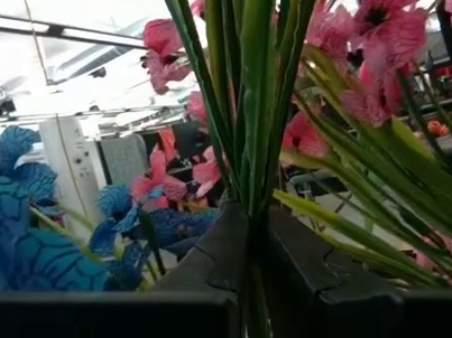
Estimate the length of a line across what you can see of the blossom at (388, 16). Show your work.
Physical size ≈ 2.3 cm
Opposite edges: (356, 15), (425, 18)
Size in the image = √((425 − 356)² + (18 − 15)²) = 69 px
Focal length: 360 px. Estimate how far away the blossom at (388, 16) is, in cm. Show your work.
Distance from the camera = focal length × physical size / size in the image = 360 × 2.3 / 69 = 12.0 cm
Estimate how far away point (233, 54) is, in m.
0.092
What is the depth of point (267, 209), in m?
0.096
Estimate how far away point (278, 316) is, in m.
0.079
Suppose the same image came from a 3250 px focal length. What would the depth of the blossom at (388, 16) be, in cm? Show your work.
Distance from the camera = focal length × physical size / size in the image = 3250 × 2.3 / 69 = 108.3 cm
